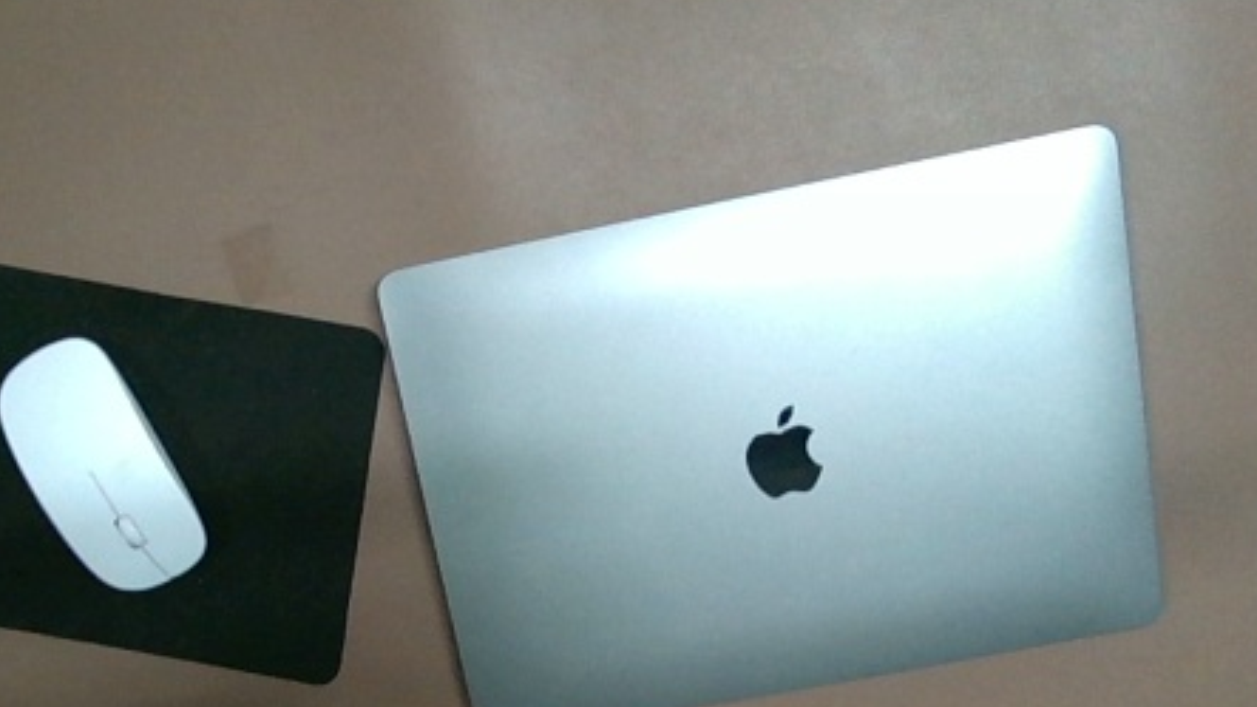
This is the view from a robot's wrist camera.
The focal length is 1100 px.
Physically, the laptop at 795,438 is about 30.3 cm in length.
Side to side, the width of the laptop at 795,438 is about 20.9 cm.
